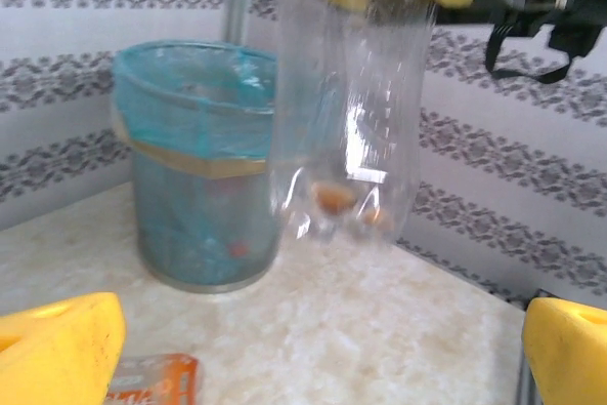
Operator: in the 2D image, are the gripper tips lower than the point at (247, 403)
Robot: no
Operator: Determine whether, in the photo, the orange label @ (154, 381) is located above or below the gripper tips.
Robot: below
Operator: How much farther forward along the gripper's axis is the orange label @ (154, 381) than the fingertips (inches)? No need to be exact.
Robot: approx. 7 inches
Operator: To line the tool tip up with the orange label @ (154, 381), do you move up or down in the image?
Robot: down
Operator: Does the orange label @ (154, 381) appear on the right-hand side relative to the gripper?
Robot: no
